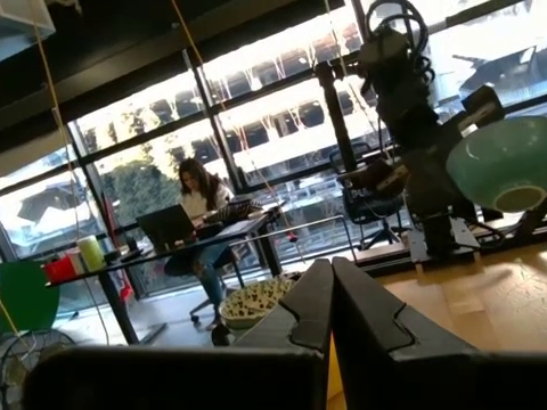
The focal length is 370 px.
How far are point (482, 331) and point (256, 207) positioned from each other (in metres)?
1.997

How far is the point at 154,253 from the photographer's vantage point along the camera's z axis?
7.477 feet

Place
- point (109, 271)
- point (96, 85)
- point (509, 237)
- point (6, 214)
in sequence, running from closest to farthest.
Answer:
1. point (509, 237)
2. point (109, 271)
3. point (96, 85)
4. point (6, 214)

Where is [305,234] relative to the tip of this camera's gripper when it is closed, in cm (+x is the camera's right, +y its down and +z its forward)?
(27.9, 24.2, 320.2)

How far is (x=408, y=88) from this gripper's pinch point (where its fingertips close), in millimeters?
432

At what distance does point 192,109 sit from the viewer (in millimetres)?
3378

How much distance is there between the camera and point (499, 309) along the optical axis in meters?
0.491

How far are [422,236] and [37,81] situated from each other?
3802mm

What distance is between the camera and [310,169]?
320.3cm

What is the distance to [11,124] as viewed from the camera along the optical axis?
11.850 ft

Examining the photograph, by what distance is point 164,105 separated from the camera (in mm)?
3434

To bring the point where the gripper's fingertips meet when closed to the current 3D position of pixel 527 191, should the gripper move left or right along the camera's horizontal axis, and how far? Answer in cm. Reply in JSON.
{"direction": "right", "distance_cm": 25.4}

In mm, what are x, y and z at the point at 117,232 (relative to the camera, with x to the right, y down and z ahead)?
(-1542, 280, 3768)

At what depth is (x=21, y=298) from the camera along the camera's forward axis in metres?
3.477

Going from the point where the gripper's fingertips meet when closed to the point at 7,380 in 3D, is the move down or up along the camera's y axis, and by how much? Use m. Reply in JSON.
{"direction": "down", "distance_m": 1.065}

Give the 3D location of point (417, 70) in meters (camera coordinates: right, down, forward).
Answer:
(0.193, -0.180, 0.480)

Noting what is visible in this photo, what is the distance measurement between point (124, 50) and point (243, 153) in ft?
4.277

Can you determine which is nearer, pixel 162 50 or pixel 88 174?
pixel 162 50

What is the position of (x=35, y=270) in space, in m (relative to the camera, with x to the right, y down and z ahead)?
(-2.154, 0.598, 3.467)

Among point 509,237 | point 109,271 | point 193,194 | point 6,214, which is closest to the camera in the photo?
point 509,237

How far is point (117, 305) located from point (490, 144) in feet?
9.780

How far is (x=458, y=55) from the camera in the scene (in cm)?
270.2

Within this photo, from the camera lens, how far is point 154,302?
374.8 cm

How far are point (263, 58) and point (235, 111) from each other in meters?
0.504

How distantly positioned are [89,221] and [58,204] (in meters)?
0.361

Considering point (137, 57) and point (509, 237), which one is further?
point (137, 57)

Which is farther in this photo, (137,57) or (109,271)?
(137,57)
